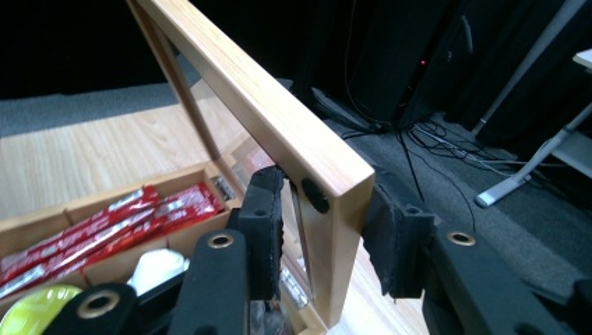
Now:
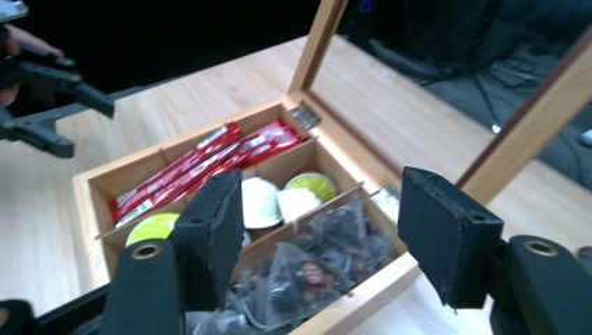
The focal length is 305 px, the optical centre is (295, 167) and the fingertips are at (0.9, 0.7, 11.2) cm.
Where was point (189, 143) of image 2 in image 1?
[99, 204]
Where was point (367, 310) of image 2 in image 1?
out of view
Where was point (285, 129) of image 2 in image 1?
[205, 195]
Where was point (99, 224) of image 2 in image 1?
out of view
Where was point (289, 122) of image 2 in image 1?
[210, 188]
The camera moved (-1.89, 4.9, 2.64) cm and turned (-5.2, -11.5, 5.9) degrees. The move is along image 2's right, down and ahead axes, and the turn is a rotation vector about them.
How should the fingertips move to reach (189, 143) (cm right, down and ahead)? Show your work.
Same point in image 1: (99, 204)
Lens distortion: small
With the camera's turn undone = (99, 204) rotated by (5.2, 11.5, -5.9) degrees = (181, 189)
Parallax in y = 189 − 143 = 46 px
Pixels from centre = 189 − 167 = 22 px
Depth = (focal length × move down − pixels from centre × move ahead) / parallax = (305 × 4.9 − 22 × 2.64) / 46 = (1494.5 − 58.08) / 46 = 1436.42 / 46 = 31.2 cm
Right of the camera = (x − centre x) × depth / focal length = (189 − 295) × 31.2 / 305 = -10.8 cm
Down from the camera = (y − centre y) × depth / focal length = (143 − 167) × 31.2 / 305 = -2.5 cm
From the fingertips = (right, down, depth) − fingertips = (-10.8, -2.5, 31.2) − (0.9, 0.7, 11.2) = (-11.7, -3.2, 20.0) cm
Is that point where the fingertips would close? no
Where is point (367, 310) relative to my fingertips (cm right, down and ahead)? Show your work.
Same point in image 1: out of view, so can't triangulate
Estimated depth ≈ 23.4 cm
Right of the camera = (x − centre x) × depth / focal length = (367 − 295) × 23.4 / 305 = 5.5 cm
Down from the camera = (y − centre y) × depth / focal length = (310 − 167) × 23.4 / 305 = 11.0 cm
From the fingertips = (right, down, depth) − fingertips = (5.5, 11.0, 23.4) − (0.9, 0.7, 11.2) = (4.6, 10.3, 12.2) cm
Is that point where the fingertips would close? no
